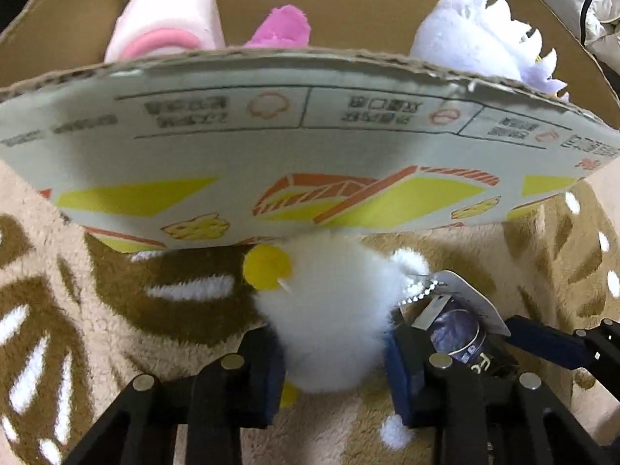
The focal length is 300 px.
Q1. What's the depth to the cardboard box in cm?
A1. The cardboard box sits 6.3 centimeters from the camera.

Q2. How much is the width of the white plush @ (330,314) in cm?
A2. The estimated width of the white plush @ (330,314) is 4.2 centimeters.

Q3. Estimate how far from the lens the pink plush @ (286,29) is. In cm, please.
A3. The range from the camera to the pink plush @ (286,29) is 13.5 centimeters.

